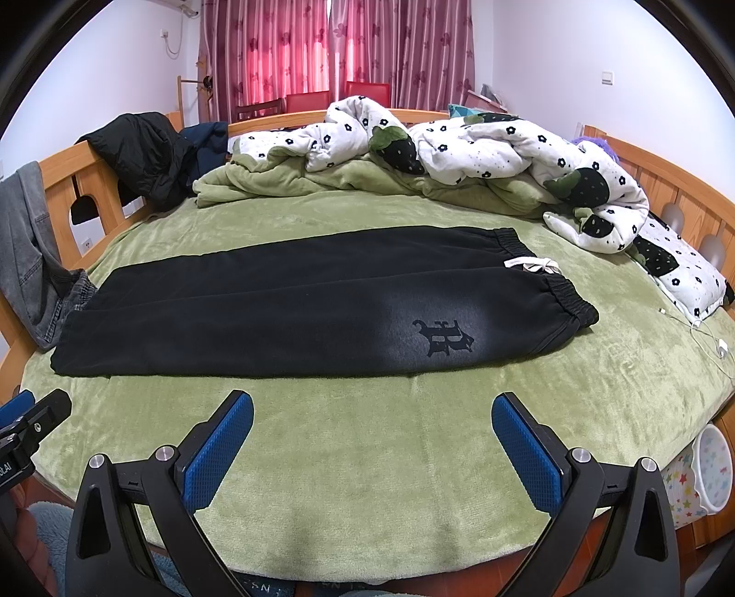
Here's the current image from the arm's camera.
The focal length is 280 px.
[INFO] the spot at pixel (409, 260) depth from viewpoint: 48 centimetres.
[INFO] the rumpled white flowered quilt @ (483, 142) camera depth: 63 centimetres.
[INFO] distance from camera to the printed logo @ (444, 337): 33 centimetres.
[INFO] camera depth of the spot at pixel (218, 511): 18 centimetres.
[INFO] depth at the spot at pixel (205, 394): 28 centimetres.
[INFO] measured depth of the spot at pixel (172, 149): 69 centimetres.
